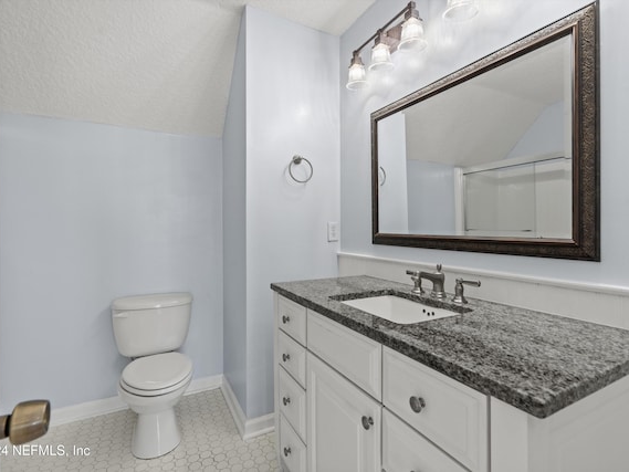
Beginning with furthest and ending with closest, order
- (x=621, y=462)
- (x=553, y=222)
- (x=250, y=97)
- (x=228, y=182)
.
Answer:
1. (x=228, y=182)
2. (x=250, y=97)
3. (x=553, y=222)
4. (x=621, y=462)

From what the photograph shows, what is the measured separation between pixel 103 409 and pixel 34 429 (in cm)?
222

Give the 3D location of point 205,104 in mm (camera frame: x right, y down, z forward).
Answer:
(-729, -879, 2226)

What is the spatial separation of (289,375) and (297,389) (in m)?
0.10

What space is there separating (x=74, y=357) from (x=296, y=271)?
1.51 metres

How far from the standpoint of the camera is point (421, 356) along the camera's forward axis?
0.77 m

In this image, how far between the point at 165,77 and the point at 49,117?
732 mm

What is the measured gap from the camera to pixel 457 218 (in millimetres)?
1395

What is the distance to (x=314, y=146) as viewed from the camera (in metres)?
2.08

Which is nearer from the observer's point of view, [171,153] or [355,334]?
[355,334]

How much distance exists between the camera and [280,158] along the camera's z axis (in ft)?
6.44

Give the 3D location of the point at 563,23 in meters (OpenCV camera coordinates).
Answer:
(0.78, -0.67, 1.02)

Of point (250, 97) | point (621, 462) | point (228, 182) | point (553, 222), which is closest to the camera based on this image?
point (621, 462)

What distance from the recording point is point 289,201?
200 cm

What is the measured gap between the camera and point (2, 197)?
1941 millimetres

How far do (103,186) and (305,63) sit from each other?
1.51 metres

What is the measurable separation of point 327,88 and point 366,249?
1064mm

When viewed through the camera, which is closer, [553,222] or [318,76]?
[553,222]

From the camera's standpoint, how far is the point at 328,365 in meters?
1.18

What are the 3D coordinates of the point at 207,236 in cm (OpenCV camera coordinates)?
(-78, 0, 243)

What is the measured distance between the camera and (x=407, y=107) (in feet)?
5.38

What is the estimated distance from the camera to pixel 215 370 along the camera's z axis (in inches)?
97.3

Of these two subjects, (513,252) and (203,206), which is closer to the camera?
(513,252)
